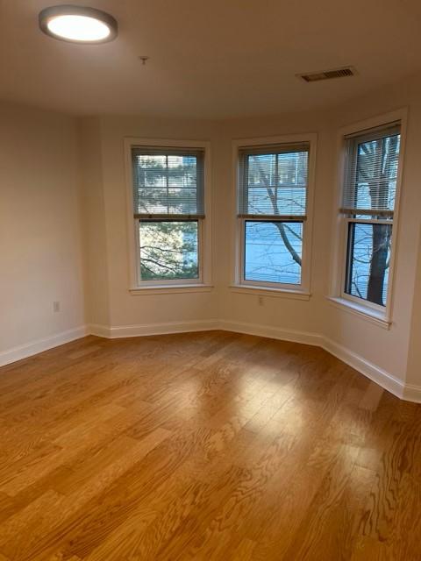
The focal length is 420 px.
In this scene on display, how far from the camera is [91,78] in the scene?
9.84 ft

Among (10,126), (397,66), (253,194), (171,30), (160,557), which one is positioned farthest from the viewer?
(253,194)

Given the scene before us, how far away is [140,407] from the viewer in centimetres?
307

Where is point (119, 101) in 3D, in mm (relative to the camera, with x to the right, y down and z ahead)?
(-796, -1574, 3645)

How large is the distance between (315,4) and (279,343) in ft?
10.6

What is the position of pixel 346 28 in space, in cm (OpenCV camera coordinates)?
(71, -132, 217)

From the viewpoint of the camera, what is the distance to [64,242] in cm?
439

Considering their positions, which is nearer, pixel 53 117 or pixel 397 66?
pixel 397 66

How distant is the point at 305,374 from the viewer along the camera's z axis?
3658mm

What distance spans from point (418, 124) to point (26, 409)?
350 cm

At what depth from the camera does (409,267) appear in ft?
10.1

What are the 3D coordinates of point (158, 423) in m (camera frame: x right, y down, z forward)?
(-0.36, 0.98, 2.84)

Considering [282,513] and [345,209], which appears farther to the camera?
[345,209]

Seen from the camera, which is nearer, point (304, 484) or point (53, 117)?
point (304, 484)

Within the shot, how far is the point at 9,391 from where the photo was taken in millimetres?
3332

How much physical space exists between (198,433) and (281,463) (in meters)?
0.59

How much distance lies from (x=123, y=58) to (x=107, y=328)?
2.88 metres

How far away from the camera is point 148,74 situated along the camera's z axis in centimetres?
291

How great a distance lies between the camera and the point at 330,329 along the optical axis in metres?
4.23

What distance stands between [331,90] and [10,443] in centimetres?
345

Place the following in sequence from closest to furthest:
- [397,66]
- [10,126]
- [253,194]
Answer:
[397,66] < [10,126] < [253,194]

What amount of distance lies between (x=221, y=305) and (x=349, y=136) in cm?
226

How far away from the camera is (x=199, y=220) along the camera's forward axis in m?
4.68
